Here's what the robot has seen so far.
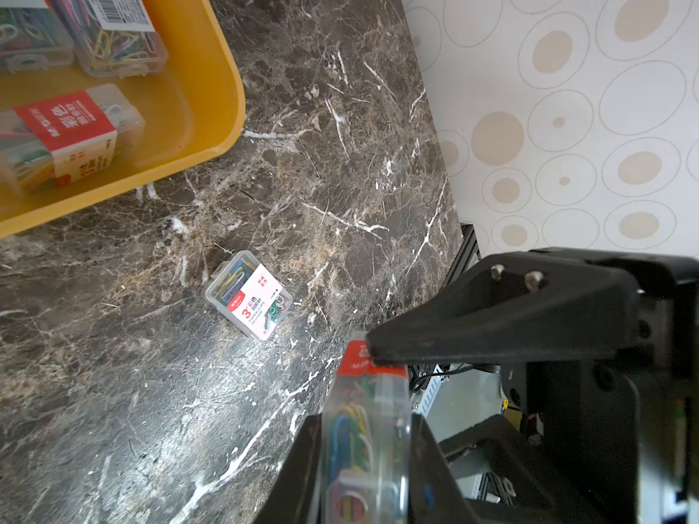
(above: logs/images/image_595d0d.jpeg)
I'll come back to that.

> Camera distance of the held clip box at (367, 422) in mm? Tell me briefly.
Looks like 77 millimeters.
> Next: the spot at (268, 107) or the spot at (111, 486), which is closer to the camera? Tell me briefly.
The spot at (111, 486), I think.
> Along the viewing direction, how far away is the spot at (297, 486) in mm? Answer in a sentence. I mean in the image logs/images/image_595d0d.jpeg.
I'd say 67 millimeters.
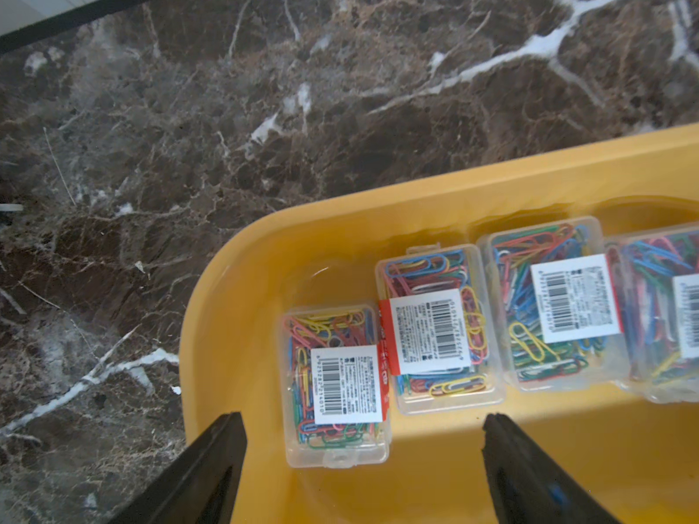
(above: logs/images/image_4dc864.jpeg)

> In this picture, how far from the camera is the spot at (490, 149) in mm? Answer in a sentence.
The camera is 157 millimeters from the spot at (490, 149).
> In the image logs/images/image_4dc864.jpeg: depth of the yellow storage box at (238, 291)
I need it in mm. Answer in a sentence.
That's 120 millimeters.
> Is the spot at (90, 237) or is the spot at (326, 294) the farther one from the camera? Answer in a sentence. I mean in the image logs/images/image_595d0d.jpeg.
The spot at (326, 294), it's more distant.
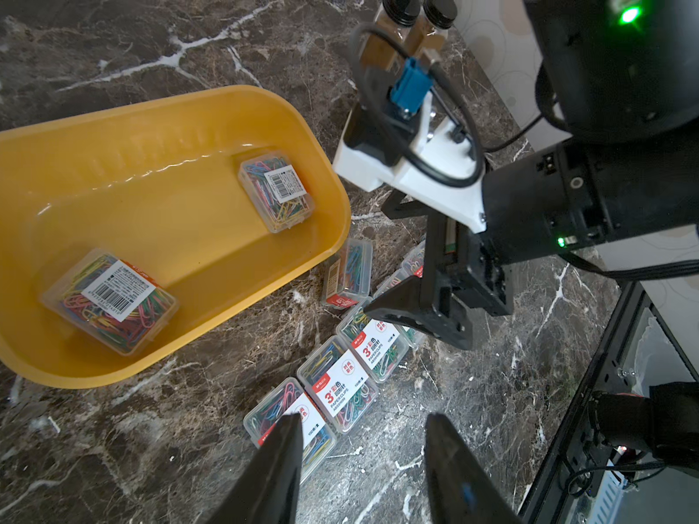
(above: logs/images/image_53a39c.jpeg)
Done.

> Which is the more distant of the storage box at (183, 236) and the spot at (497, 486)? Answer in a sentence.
The spot at (497, 486) lies farther out.
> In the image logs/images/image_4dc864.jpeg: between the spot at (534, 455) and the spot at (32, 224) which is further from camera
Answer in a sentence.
The spot at (32, 224) is more distant.
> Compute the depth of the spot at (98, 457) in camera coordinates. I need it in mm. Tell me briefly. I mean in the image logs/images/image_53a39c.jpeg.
218 millimeters, roughly.
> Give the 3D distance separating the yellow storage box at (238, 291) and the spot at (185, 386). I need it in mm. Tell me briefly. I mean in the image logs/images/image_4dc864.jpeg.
Around 36 millimeters, point to point.
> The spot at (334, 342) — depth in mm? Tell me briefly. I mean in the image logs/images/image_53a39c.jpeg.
Estimated at 284 millimeters.
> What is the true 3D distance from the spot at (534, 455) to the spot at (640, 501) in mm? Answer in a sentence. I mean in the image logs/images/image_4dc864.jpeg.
It's about 134 millimeters.
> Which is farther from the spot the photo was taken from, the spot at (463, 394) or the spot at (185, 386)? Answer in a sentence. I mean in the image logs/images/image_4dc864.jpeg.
The spot at (463, 394) is more distant.
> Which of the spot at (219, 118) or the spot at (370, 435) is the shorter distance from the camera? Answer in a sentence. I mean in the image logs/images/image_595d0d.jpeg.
It's the spot at (370, 435).
